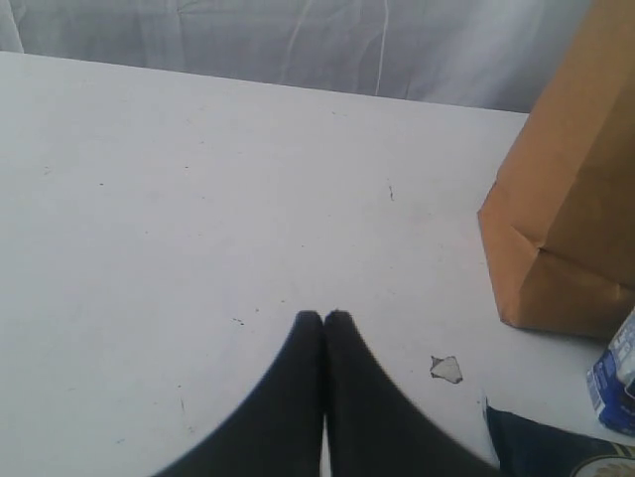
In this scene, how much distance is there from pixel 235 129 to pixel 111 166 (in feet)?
0.499

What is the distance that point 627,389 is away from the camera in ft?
0.921

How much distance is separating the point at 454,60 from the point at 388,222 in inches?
16.93

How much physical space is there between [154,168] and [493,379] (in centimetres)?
35.6

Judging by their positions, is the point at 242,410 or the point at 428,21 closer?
the point at 242,410

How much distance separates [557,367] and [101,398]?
0.290 meters

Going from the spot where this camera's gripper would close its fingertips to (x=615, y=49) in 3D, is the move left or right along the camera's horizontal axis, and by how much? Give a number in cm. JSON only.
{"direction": "right", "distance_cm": 16.0}

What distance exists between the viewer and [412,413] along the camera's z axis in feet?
0.246

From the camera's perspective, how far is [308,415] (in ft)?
0.243

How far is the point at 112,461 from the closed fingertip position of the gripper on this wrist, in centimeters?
19.0

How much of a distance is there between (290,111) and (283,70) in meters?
0.204

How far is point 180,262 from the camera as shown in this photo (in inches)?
14.80

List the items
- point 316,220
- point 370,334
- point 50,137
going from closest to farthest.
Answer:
point 370,334
point 316,220
point 50,137

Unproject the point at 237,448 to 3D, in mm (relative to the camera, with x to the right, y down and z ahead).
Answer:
(-10, 30, 65)

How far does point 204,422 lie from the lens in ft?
0.891

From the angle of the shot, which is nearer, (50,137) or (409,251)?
(409,251)

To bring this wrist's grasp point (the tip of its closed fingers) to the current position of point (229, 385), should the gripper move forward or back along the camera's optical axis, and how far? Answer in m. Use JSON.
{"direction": "forward", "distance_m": 0.174}

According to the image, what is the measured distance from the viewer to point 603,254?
30.4 centimetres

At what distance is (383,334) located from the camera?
0.341 m

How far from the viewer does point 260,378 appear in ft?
0.983

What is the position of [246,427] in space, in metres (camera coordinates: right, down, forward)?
(-0.010, 0.030, 0.070)

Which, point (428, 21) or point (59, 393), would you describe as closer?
point (59, 393)

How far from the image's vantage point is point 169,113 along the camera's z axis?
0.591m

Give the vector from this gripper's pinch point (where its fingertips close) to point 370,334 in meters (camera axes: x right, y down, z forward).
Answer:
(0.036, 0.050, 0.220)

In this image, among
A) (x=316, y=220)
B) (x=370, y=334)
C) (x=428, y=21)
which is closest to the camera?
(x=370, y=334)

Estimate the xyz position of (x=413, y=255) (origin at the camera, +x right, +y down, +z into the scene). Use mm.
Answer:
(82, 34, 417)

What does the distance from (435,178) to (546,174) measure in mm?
214
